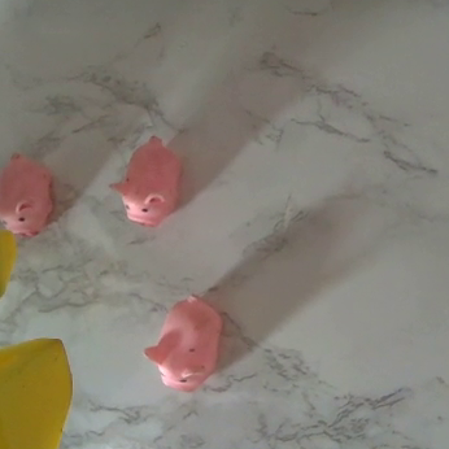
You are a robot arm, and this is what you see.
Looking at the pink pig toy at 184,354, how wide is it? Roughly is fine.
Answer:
It measures about 0.03m.
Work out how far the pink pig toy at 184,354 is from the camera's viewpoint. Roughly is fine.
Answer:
0.25m from the camera.
